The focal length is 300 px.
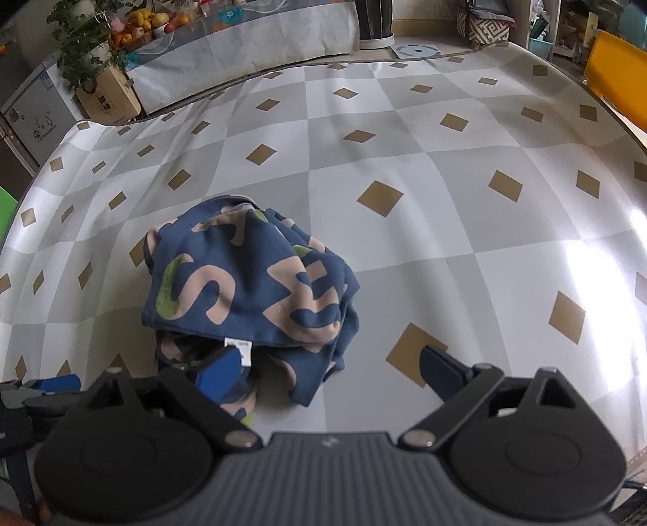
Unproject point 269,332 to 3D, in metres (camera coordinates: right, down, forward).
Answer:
(-0.047, 0.042, 0.230)

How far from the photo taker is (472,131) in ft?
1.39

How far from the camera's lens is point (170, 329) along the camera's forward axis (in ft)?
0.67

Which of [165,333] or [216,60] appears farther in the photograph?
[216,60]

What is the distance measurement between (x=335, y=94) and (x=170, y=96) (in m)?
1.27

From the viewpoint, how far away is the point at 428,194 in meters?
0.35

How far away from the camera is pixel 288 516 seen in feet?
0.12

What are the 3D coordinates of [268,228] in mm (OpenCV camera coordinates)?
(-49, -40, 235)

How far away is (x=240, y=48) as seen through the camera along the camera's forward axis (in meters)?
1.15

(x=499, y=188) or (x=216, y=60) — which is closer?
(x=499, y=188)

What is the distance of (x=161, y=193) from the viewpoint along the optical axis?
0.49m

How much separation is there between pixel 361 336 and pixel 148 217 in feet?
1.33

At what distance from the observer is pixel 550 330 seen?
0.791 feet

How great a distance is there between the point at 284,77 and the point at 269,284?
67.4 cm

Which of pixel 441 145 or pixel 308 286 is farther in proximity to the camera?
pixel 441 145

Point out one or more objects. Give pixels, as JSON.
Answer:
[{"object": "yellow chair", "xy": [618, 89]}, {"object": "plant", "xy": [75, 46]}]

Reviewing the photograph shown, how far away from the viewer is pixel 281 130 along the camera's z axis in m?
0.52

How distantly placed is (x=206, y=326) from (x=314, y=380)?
3.74 inches
